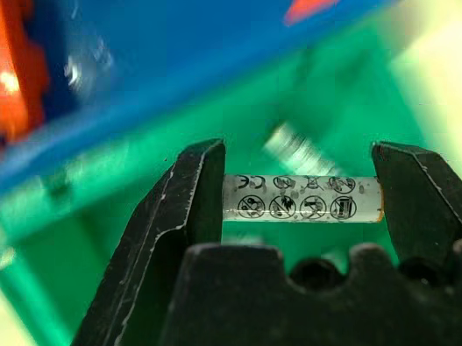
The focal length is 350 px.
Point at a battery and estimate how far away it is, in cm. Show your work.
Pixel: (252, 197)
Edge pixels: (302, 221), (303, 176)
Apparent size = sqrt((303 - 302)^2 + (221 - 176)^2) = 45 px
Physical size: about 1.3 cm
Depth = focal length * physical size / apparent size = 350 * 1.3 / 45 = 10.1 cm
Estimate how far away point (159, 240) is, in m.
0.060
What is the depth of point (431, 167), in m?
0.076
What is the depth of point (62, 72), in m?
0.154
